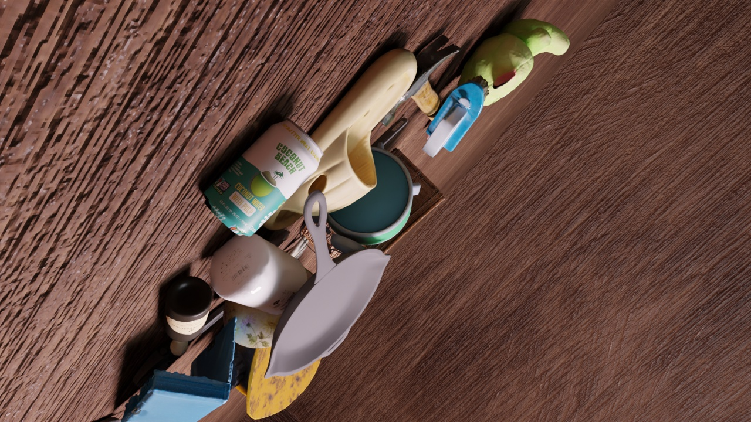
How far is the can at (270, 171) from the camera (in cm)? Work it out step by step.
Edges: (220, 220), (307, 134)
Real size across the line of sight ~ 10.7 cm
Apparent size = sqrt((307 - 220)**2 + (220 - 134)**2) = 122 px
Focal length ~ 540 px
Distance from the camera = focal length * real size / apparent size = 540 * 10.7 / 122 = 47.4 cm
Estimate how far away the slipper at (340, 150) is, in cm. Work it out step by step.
Edges: (410, 51), (266, 227)
Real size across the line of sight ~ 25.3 cm
Apparent size = sqrt((410 - 266)**2 + (227 - 51)**2) = 227 px
Distance from the camera = focal length * real size / apparent size = 540 * 25.3 / 227 = 60.2 cm
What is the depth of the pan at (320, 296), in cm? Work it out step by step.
Edges: (319, 190), (275, 376)
Real size across the line of sight ~ 21.9 cm
Apparent size = sqrt((319 - 275)**2 + (376 - 190)**2) = 191 px
Distance from the camera = focal length * real size / apparent size = 540 * 21.9 / 191 = 61.9 cm
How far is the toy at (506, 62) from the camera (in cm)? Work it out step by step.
Edges: (459, 85), (547, 22)
Real size across the line of sight ~ 17.9 cm
Apparent size = sqrt((547 - 459)**2 + (85 - 22)**2) = 108 px
Distance from the camera = focal length * real size / apparent size = 540 * 17.9 / 108 = 89.5 cm
